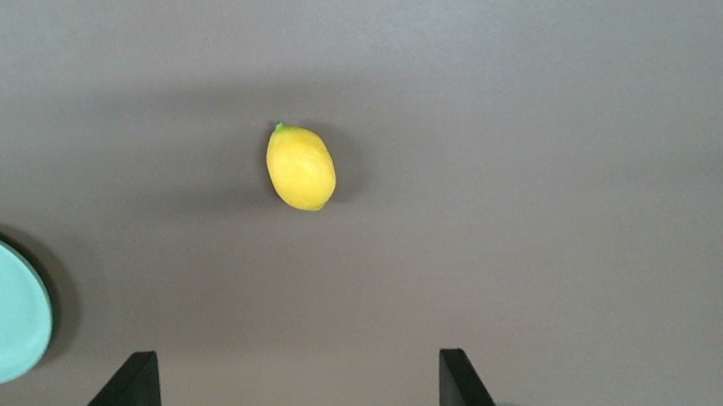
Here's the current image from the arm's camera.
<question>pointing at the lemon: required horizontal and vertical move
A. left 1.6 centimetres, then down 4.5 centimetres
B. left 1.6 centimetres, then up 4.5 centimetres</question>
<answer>B. left 1.6 centimetres, then up 4.5 centimetres</answer>
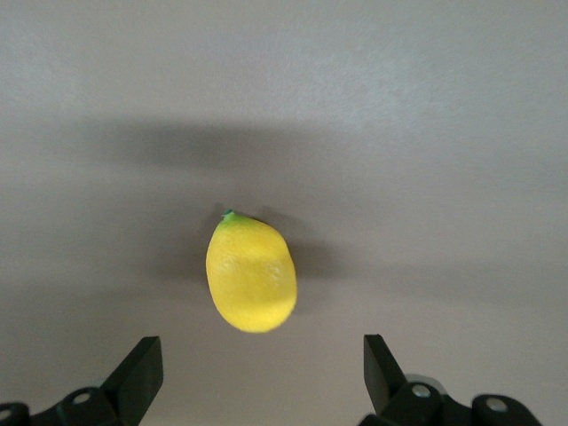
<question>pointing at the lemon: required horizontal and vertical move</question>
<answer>Left 1.1 centimetres, then up 1.5 centimetres</answer>
